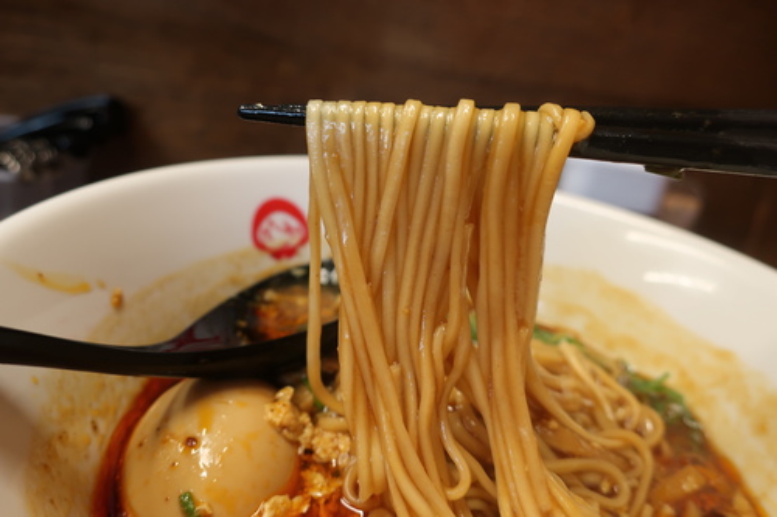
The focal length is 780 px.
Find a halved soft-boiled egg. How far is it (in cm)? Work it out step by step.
Location: (207, 451)
Edges: (121, 472), (278, 433)
Size in pixels = sqrt((278 - 121)**2 + (472 - 433)**2) = 162 px
Actual size ~ 4.2 cm
Distance = focal length * actual size / size in pixels = 780 * 4.2 / 162 = 20.2 cm
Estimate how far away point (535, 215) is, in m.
0.180
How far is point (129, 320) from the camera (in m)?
0.227
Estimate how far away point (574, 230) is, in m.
0.271
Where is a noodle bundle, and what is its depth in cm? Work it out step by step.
Location: (425, 303)
Edges: (387, 104), (527, 514)
Size in pixels = sqrt((527 - 387)**2 + (514 - 104)**2) = 433 px
Actual size ~ 10.5 cm
Distance = focal length * actual size / size in pixels = 780 * 10.5 / 433 = 18.9 cm
